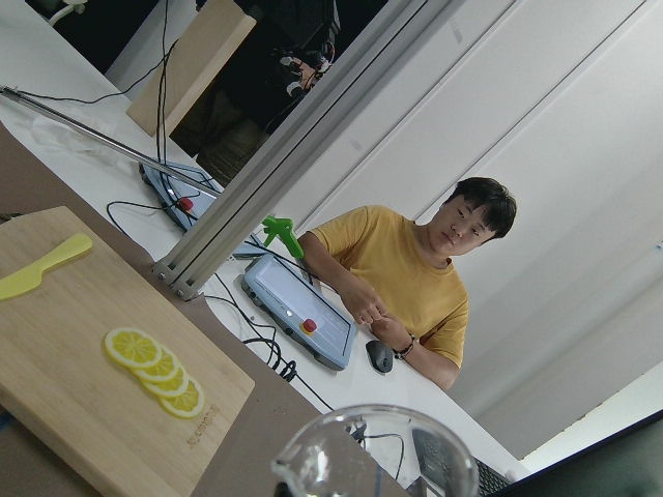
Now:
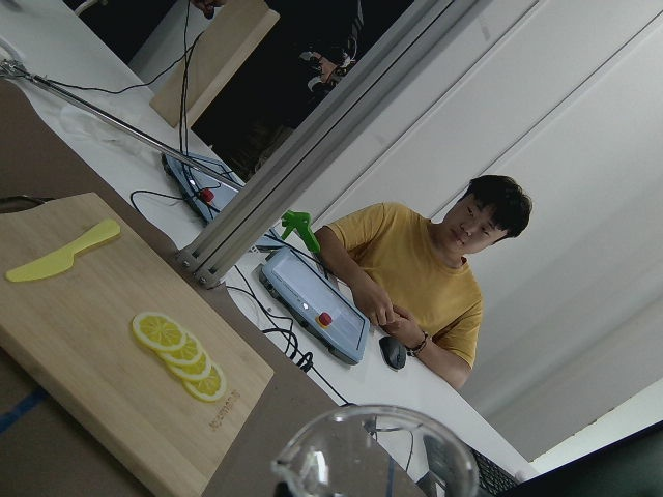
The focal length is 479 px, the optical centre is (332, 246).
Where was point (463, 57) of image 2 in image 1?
[443, 58]
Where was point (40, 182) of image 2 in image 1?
[8, 198]
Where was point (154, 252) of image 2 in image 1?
[129, 265]
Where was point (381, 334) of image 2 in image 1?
[368, 338]
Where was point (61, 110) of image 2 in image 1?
[33, 121]
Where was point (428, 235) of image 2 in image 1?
[413, 237]
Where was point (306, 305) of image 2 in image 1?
[289, 313]
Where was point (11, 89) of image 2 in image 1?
out of view
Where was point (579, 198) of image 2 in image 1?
[562, 195]
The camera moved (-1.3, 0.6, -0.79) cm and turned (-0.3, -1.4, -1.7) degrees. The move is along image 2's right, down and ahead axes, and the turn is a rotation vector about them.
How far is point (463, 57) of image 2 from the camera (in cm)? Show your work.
In image 1: (443, 58)
Lens distortion: small
Without the rotation = (443, 58) rotated by (0.3, 1.4, 1.7) degrees = (461, 58)
Disparity in x = 461 − 463 = -2 px, too small to triangulate
Depth by eye ≈ 228.3 cm
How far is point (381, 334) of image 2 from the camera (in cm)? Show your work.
In image 1: (368, 338)
Lens distortion: small
Without the rotation = (368, 338) rotated by (0.3, 1.4, 1.7) degrees = (377, 337)
Disparity in x = 377 − 381 = -4 px, too small to triangulate
Depth by eye ≈ 131.0 cm
